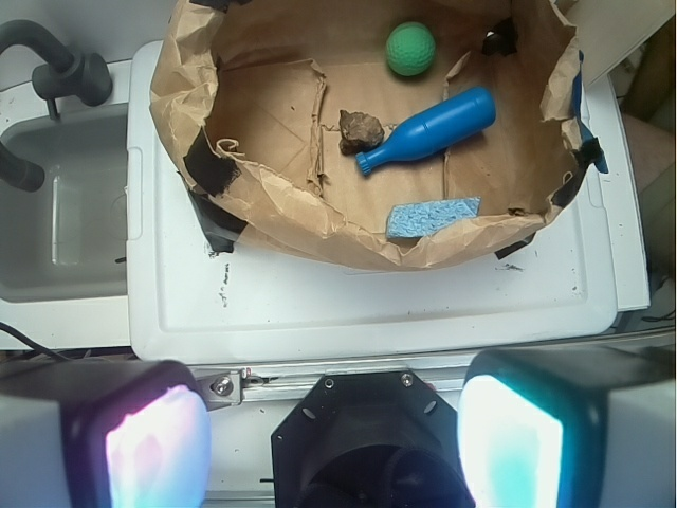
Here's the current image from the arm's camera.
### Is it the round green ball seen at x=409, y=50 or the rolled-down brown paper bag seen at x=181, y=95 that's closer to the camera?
The rolled-down brown paper bag.

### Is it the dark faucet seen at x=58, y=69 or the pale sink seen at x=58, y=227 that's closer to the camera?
The dark faucet.

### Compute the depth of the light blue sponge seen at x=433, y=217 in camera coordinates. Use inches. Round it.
10 inches.

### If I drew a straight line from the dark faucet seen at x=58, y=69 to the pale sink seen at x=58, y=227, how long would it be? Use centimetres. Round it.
18 centimetres.

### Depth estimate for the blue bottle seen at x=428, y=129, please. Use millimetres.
262 millimetres.

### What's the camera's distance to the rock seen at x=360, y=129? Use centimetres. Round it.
27 centimetres.

